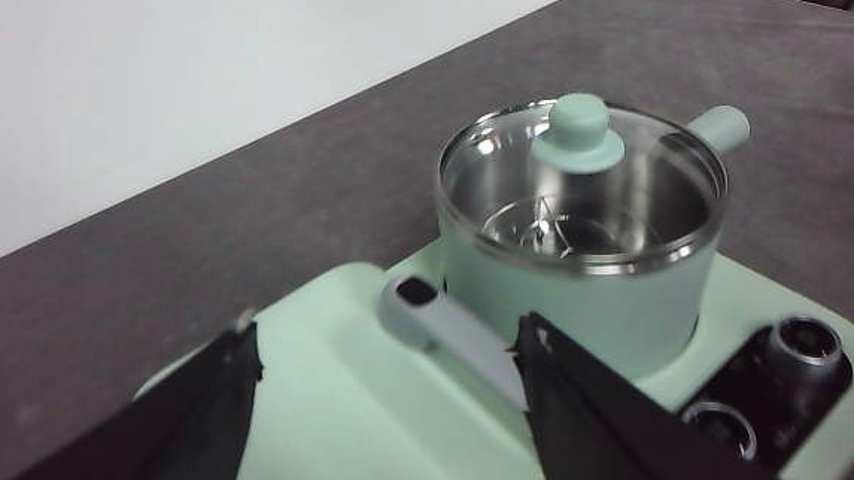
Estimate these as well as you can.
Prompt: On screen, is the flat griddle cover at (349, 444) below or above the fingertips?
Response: below

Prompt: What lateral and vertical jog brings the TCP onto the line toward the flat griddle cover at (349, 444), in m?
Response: left by 0.020 / down by 0.166

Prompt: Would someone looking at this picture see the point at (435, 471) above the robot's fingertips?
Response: no

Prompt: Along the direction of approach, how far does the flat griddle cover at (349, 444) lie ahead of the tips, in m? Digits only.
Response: 0.157

